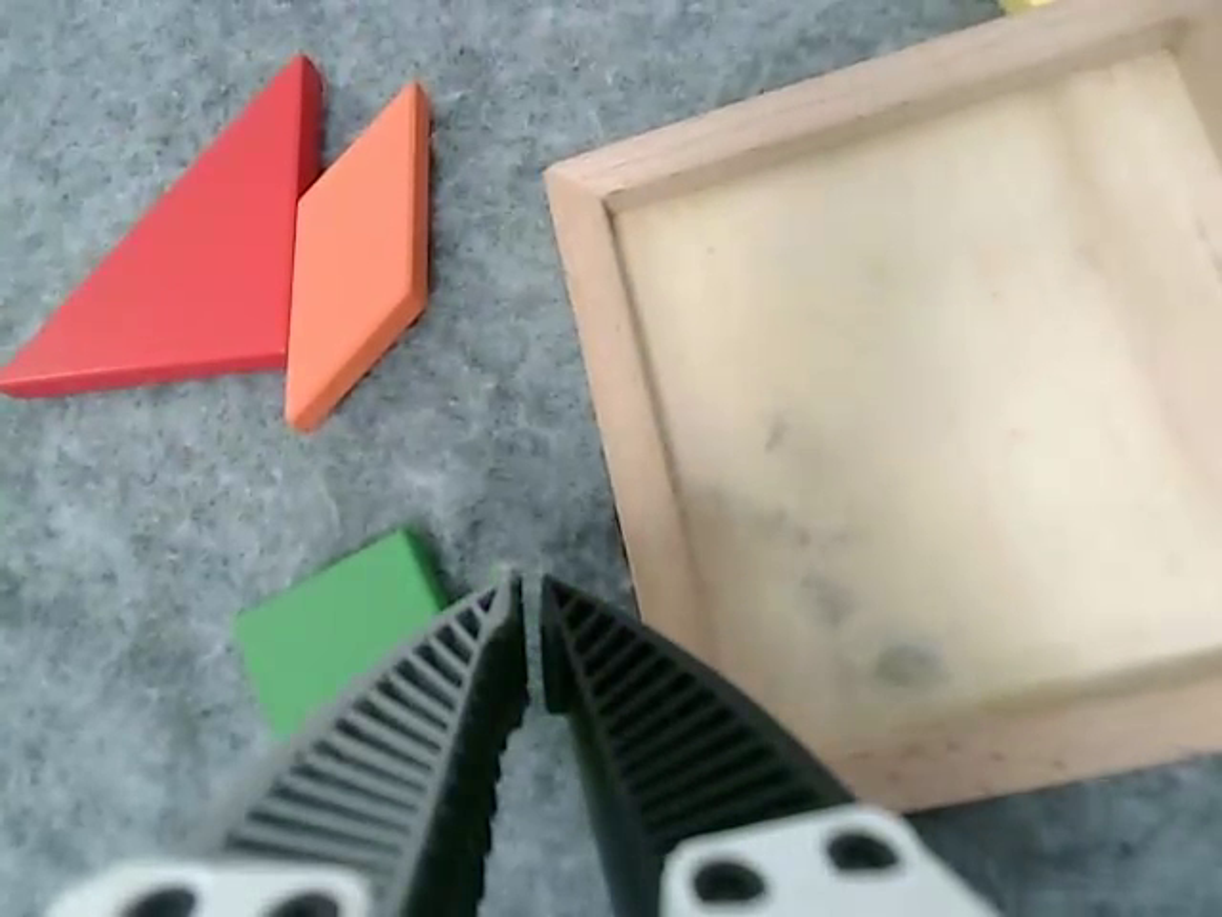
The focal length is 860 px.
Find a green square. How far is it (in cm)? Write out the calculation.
Position in the image: (338, 621)
Opposite edges: (248, 681), (442, 575)
Size in the image = √((442 − 248)² + (681 − 575)²) = 221 px
Actual size ≈ 3.7 cm
Depth = focal length × actual size ÷ size in the image = 860 × 3.7 ÷ 221 = 14.4 cm
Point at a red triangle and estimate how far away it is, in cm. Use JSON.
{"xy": [191, 277], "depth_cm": 17.1}
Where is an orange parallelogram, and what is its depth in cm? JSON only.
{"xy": [361, 247], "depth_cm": 16.3}
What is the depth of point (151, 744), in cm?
15.6
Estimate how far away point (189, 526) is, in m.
0.16
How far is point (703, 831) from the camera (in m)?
0.08
